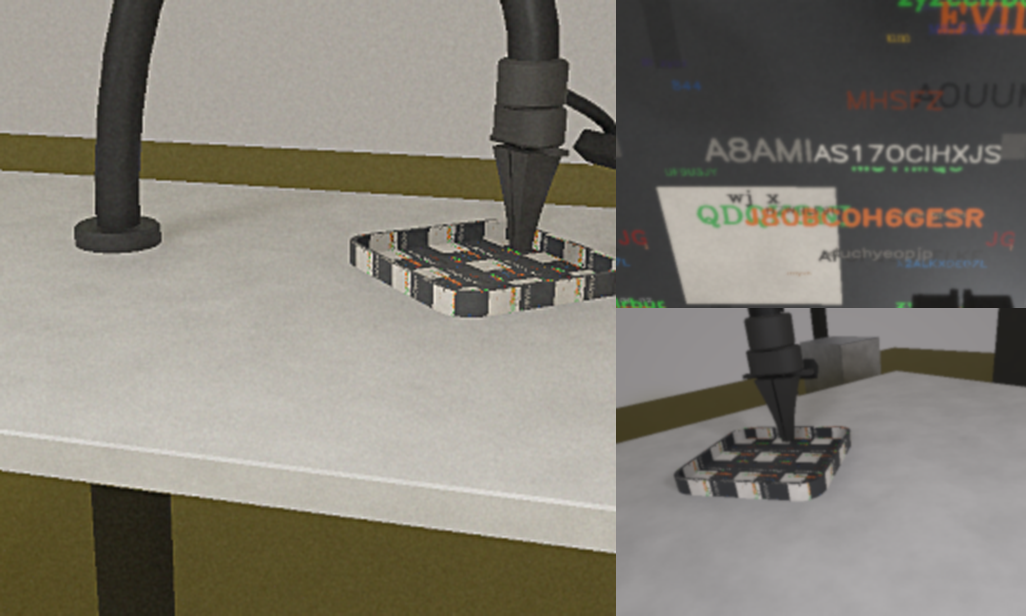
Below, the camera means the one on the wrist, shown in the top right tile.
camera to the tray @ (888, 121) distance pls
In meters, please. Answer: 0.120 m
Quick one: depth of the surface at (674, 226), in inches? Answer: 5.5 in
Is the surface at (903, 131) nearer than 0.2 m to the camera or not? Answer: Yes
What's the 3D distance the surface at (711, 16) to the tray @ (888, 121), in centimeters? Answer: 3.3 cm
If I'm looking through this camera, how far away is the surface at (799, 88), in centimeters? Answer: 11.8 cm
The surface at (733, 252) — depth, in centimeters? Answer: 14.3 cm
